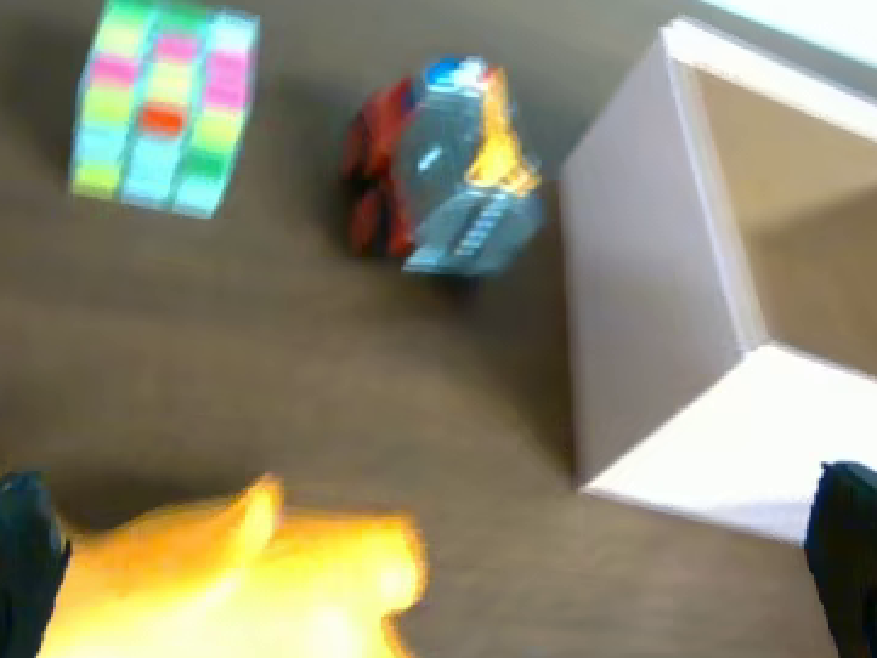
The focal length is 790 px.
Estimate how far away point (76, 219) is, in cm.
29.6
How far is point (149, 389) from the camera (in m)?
0.266
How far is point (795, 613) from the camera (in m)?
0.308
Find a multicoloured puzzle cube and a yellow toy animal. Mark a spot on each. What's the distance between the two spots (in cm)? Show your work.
Multicoloured puzzle cube: at (173, 57), depth ≈ 28.8 cm
Yellow toy animal: at (232, 581), depth ≈ 17.2 cm
Gap in the image plane ≈ 15.0 cm
Depth gap = 28.8 − 17.2 = 11.6 cm
Distance = √(gap in the image plane² + depth gap²) = √(15.0² + 11.6²) = 19.0 cm
